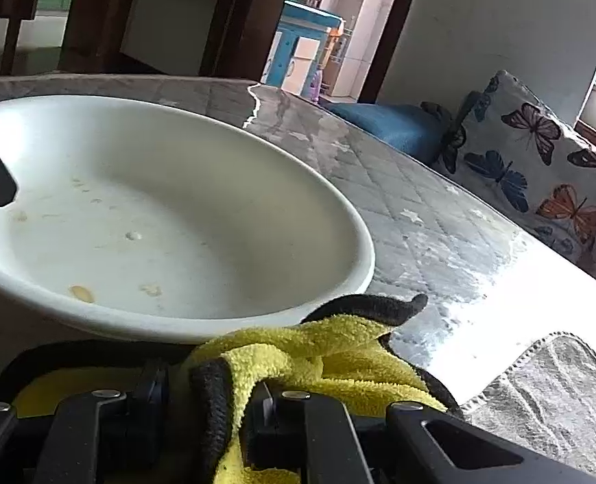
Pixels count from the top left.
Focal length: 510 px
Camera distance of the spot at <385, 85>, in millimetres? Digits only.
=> 1978
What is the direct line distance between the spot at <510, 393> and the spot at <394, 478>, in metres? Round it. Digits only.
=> 0.21
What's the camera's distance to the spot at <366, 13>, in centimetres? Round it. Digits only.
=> 382
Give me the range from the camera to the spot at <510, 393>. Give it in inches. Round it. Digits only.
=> 10
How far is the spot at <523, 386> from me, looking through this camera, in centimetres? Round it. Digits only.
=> 27
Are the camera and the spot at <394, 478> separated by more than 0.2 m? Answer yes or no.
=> No.
